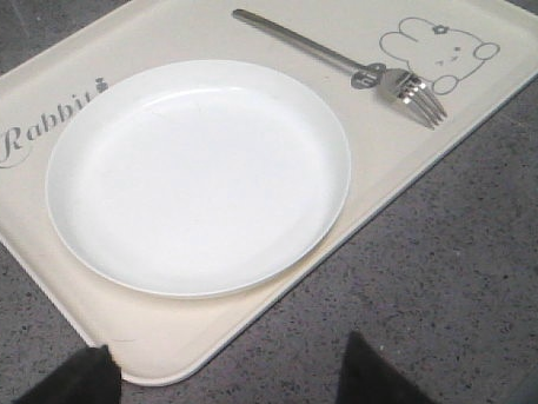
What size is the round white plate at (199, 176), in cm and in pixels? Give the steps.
Real size ≈ 18.2 cm
Edges: (46, 186), (349, 171)
Size in the image = sqrt((349 - 46)^2 + (186 - 171)^2) = 303 px
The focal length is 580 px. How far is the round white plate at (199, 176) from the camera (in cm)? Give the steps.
Depth = focal length * real size / size in the image = 580 * 18.2 / 303 = 34.8 cm
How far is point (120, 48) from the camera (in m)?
0.444
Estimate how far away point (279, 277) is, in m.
0.319
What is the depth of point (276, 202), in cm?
34.8
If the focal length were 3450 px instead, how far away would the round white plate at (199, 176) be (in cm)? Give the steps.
Depth = focal length * real size / size in the image = 3450 * 18.2 / 303 = 207.2 cm
